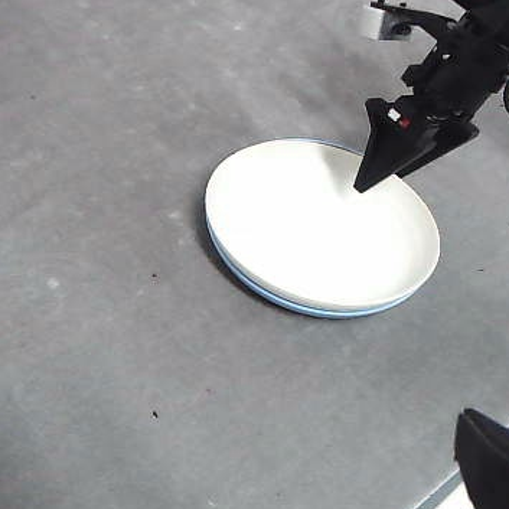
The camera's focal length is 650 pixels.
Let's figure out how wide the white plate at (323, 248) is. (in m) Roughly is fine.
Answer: 0.20 m.
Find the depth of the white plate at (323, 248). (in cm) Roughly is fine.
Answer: 56 cm.
